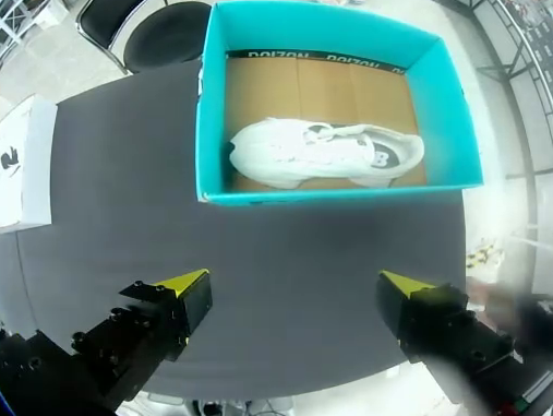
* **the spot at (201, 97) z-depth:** 218mm.
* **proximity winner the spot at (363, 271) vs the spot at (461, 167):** The spot at (461, 167).
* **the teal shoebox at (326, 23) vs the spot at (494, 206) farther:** The spot at (494, 206).
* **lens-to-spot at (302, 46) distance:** 341mm.
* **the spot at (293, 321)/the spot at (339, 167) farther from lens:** The spot at (293, 321).
